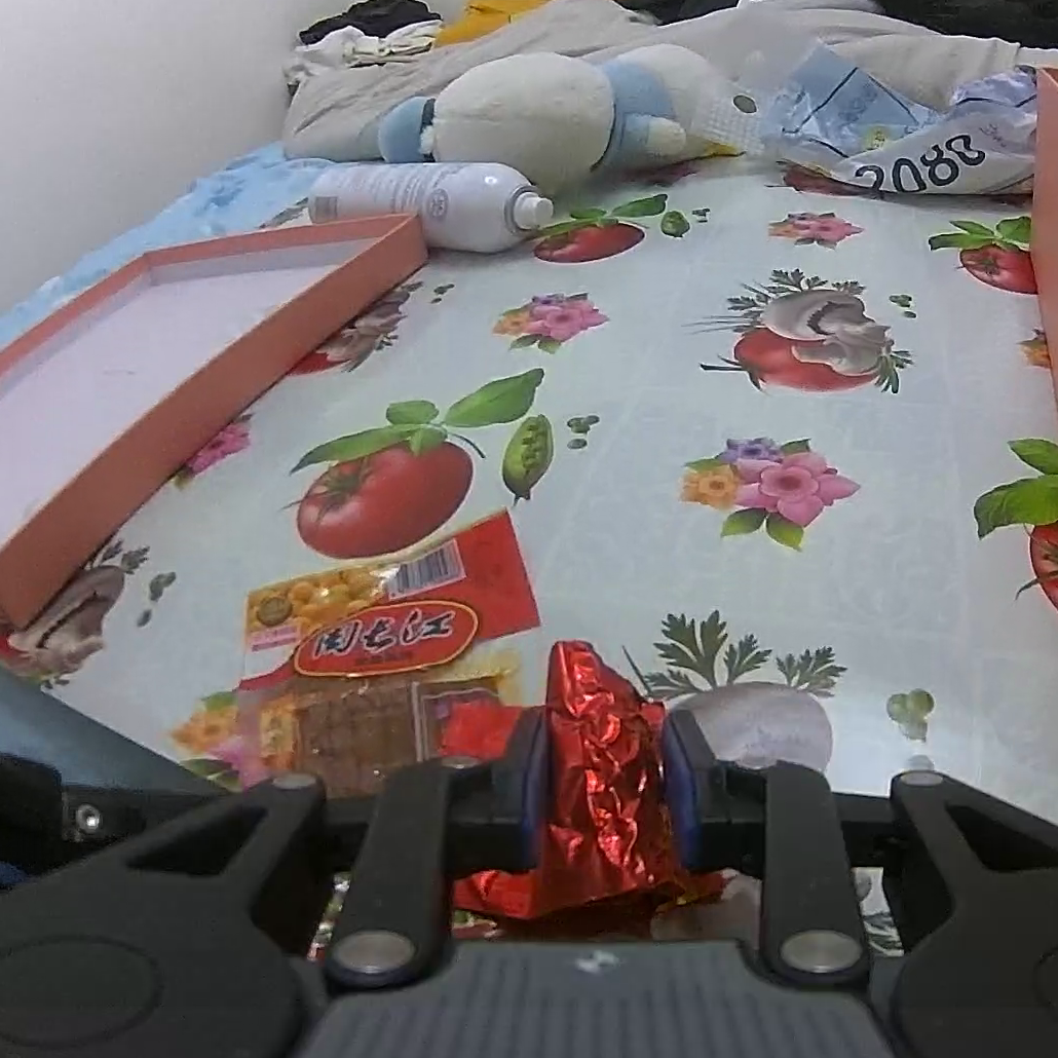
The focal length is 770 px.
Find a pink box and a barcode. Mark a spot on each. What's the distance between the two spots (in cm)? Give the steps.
Pink box: at (31, 463), depth ≈ 35.5 cm
Barcode: at (442, 566), depth ≈ 24.5 cm
Gap across the image ≈ 28.8 cm
Depth gap = 35.5 - 24.5 = 11.0 cm
Total distance = √(gap across the image² + depth gap²) = √(28.8² + 11.0²) = 30.8 cm
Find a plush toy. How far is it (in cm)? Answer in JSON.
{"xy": [550, 116], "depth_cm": 45.2}
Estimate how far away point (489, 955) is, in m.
0.056
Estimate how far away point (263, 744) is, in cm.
19.8
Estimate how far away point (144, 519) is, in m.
0.292
